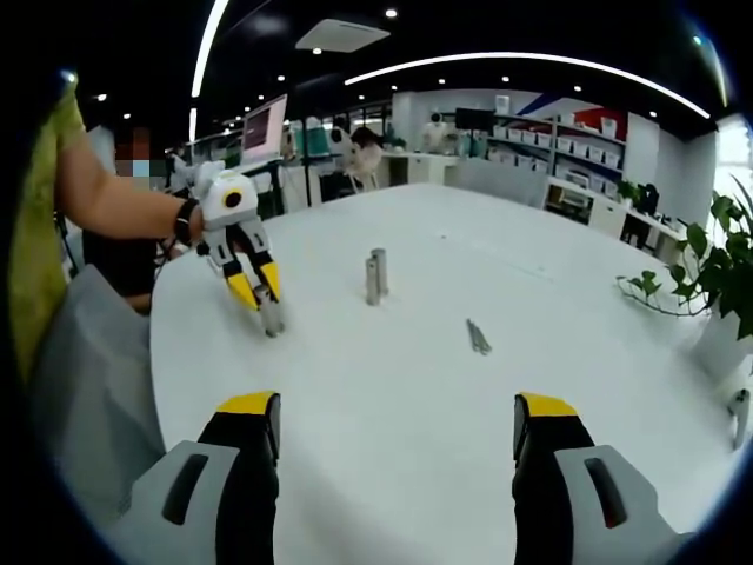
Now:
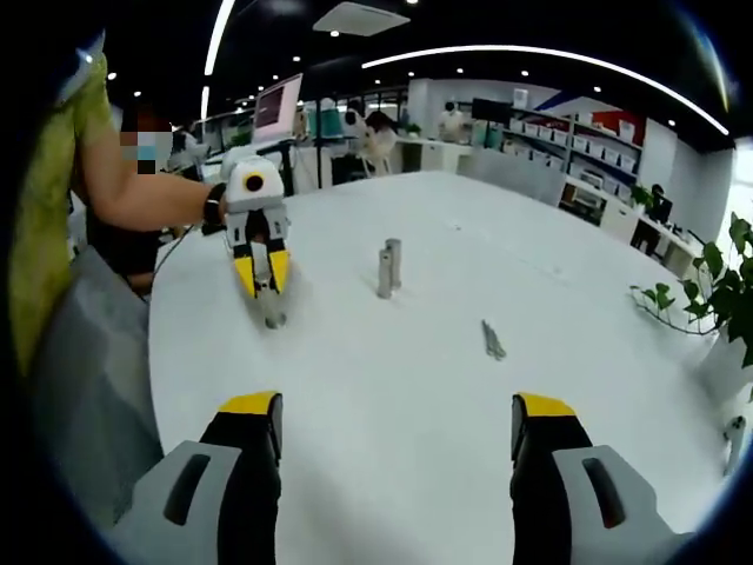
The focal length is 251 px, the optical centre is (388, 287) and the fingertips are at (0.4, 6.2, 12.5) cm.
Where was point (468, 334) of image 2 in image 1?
[455, 335]
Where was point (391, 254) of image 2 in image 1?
[376, 263]
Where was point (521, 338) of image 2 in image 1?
[507, 335]
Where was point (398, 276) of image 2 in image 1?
[385, 283]
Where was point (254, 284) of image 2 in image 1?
[255, 298]
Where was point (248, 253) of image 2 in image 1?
[239, 269]
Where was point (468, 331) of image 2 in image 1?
[455, 331]
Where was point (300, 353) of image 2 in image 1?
[295, 359]
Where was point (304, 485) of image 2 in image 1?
[301, 483]
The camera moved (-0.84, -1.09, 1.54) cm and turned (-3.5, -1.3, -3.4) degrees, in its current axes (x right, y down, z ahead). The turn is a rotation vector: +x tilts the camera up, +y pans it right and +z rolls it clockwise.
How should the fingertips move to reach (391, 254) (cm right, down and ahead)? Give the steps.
Same point in image 1: (376, 263)
Lens distortion: small
With the camera's turn undone = (376, 263) rotated by (3.5, 1.3, 3.4) degrees = (384, 247)
Parallax in x = 384 − 391 = -7 px, too small to triangulate
Depth ≈ 28.6 cm
Right of the camera = (x − centre x) × depth / focal length = (391 − 388) × 28.6 / 251 = 0.3 cm
Down from the camera = (y − centre y) × depth / focal length = (254 − 287) × 28.6 / 251 = -3.8 cm
From the fingertips = (right, down, depth) − fingertips = (0.3, -3.8, 28.6) − (0.4, 6.2, 12.5) = (-0.1, -10.0, 16.1) cm
Between the fingers? no
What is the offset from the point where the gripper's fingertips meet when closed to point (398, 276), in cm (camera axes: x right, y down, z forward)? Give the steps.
Same point in image 1: (385, 283)
Lens distortion: small
With the camera's turn undone = (385, 283) rotated by (3.5, 1.3, 3.4) degrees = (391, 268)
Parallax in y = 268 − 276 = -8 px, too small to triangulate
Depth ≈ 32.4 cm
Right of the camera = (x − centre x) × depth / focal length = (398 − 388) × 32.4 / 251 = 1.3 cm
Down from the camera = (y − centre y) × depth / focal length = (276 − 287) × 32.4 / 251 = -1.4 cm
From the fingertips = (right, down, depth) − fingertips = (1.3, -1.4, 32.4) − (0.4, 6.2, 12.5) = (0.9, -7.6, 19.9) cm
Between the fingers? no
